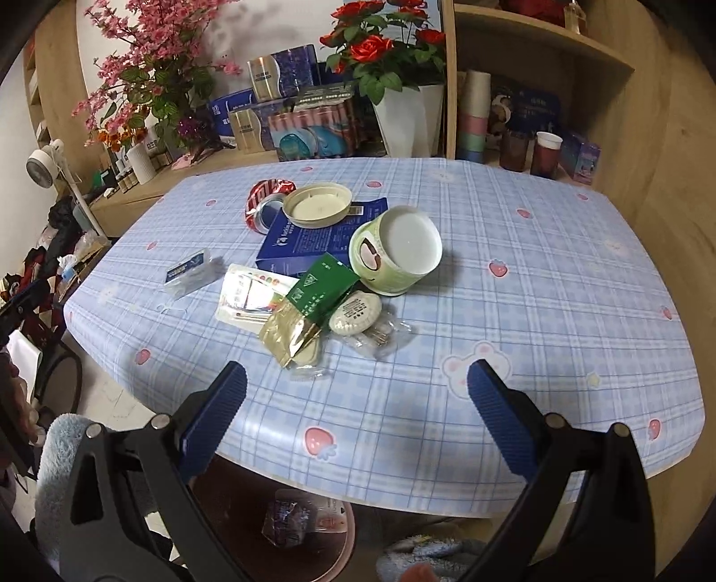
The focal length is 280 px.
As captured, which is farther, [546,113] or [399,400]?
[546,113]

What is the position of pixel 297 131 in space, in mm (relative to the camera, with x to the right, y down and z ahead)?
(-146, -373, 573)

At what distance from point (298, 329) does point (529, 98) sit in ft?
2.79

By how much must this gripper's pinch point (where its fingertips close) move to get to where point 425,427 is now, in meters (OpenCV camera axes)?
(0.054, 0.078, 0.071)

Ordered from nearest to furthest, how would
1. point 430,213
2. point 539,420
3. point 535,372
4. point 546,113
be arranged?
point 539,420 → point 535,372 → point 430,213 → point 546,113

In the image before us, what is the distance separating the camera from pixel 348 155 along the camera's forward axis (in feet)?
2.01

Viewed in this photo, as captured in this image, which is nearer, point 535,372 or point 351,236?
point 535,372

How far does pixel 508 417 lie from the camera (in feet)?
0.24

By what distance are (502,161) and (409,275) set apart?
1.734 ft

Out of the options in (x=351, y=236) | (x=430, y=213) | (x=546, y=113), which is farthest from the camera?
(x=546, y=113)

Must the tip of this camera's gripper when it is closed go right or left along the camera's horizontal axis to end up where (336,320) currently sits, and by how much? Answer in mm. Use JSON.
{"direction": "left", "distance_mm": 22}

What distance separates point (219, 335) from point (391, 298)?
19.9 centimetres

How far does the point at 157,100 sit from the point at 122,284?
0.89 metres

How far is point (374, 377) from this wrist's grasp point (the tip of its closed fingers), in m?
0.12

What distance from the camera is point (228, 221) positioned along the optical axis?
45.1cm

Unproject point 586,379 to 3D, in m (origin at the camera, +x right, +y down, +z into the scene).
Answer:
(0.231, 0.093, 0.196)

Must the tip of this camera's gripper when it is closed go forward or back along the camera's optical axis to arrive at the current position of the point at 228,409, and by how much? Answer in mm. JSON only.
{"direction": "back", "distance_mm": 42}

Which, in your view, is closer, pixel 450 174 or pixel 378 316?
pixel 378 316

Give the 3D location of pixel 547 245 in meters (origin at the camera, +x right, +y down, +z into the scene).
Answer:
(0.275, -0.061, 0.329)

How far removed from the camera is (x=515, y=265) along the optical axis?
31.0 centimetres

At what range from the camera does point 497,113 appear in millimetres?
561

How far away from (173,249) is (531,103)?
3.181 feet

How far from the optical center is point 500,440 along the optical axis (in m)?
0.07

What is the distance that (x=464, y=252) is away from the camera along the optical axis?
1.093ft

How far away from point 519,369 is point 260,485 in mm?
523

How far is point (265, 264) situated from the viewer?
0.30 meters

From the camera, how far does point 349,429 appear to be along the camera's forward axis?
207 mm
